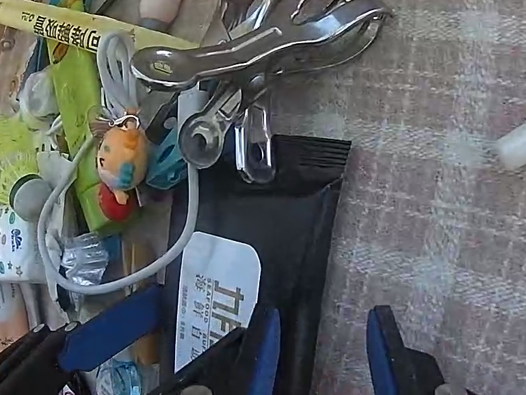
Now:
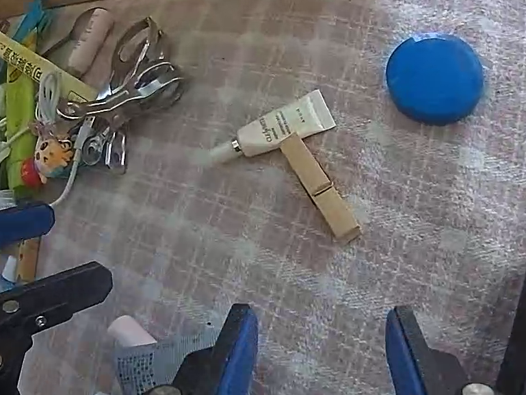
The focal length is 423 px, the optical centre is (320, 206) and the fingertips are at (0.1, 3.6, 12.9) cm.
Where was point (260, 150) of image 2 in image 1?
out of view
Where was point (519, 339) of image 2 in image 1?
out of view
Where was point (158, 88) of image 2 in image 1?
[352, 22]
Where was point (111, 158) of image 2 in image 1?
[246, 154]
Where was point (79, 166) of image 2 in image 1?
[194, 172]
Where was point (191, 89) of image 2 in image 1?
[397, 19]
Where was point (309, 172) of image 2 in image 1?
out of view
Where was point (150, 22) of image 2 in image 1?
out of view
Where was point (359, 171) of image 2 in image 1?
out of view
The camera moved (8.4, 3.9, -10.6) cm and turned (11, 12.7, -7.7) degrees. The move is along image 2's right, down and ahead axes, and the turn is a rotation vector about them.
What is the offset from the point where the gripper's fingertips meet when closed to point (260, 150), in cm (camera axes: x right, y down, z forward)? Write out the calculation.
In image 1: out of view, so can't triangulate
Depth by eye ≈ 21.7 cm
Right of the camera = (x − centre x) × depth ÷ focal length = (260 − 320) × 21.7 ÷ 423 = -3.1 cm
Down from the camera = (y − centre y) × depth ÷ focal length = (150 − 206) × 21.7 ÷ 423 = -2.9 cm
From the fingertips = (right, down, depth) − fingertips = (-3.1, -2.9, 21.7) − (0.1, 3.6, 12.9) = (-3.2, -6.5, 8.8) cm
Between the fingers? no
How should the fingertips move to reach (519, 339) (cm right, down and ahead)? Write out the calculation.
In image 1: out of view, so can't triangulate
Depth by eye ≈ 14.7 cm
Right of the camera ≈ 7.8 cm
Down from the camera ≈ 5.2 cm
From the fingertips = (right, down, depth) − fingertips = (7.8, 5.2, 14.7) − (0.1, 3.6, 12.9) = (7.7, 1.6, 1.8) cm
Between the fingers? no
